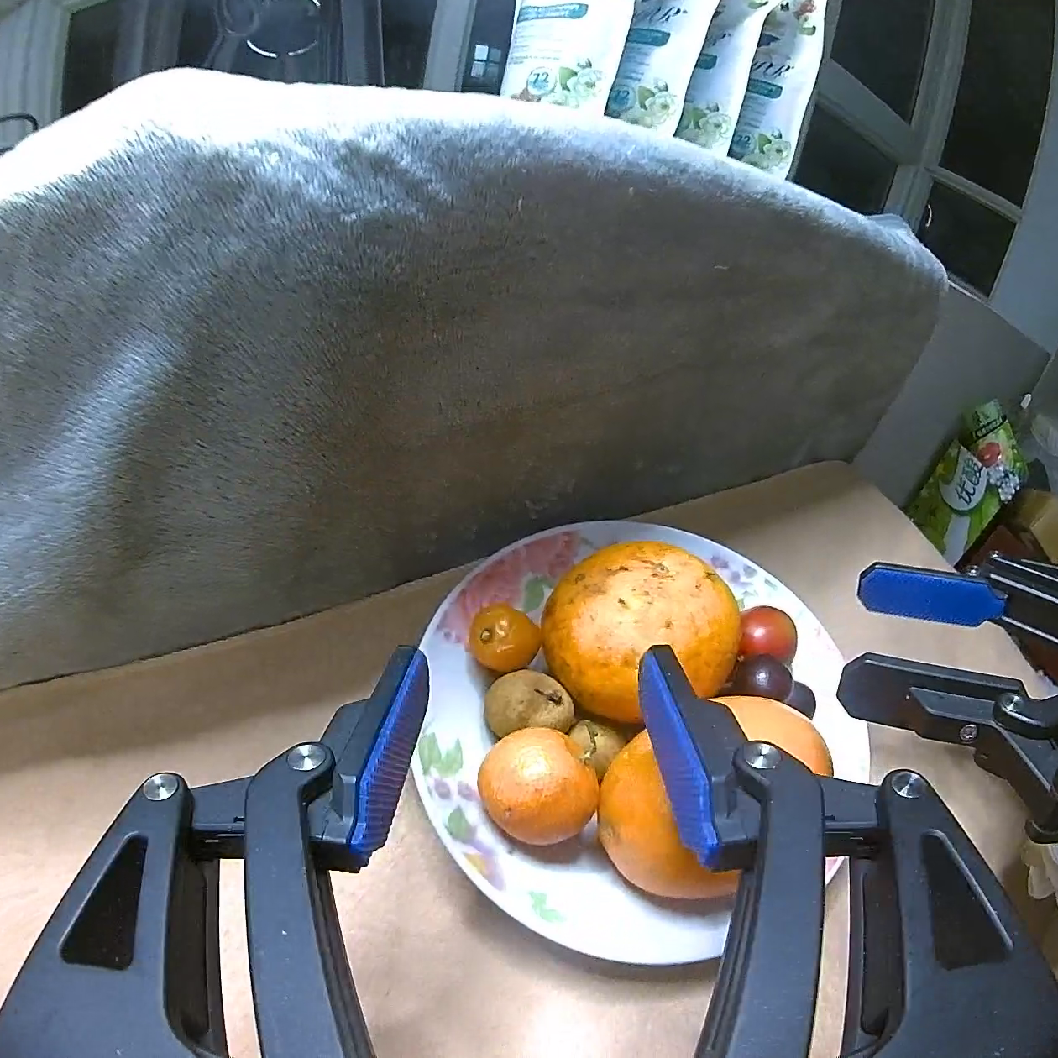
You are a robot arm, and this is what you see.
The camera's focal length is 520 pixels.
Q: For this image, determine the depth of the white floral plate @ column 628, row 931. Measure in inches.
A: It's roughly 4.6 inches from the lens.
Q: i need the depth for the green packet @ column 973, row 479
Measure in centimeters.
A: 51.1 centimeters.
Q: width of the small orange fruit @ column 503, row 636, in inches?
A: About 1.0 inches.
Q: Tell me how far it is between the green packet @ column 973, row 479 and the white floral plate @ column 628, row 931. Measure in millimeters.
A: They're about 715 millimeters apart.
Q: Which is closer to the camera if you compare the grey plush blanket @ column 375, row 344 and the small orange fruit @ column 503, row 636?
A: Going with the grey plush blanket.
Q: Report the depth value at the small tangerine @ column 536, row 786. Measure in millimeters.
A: About 129 millimeters from the camera.
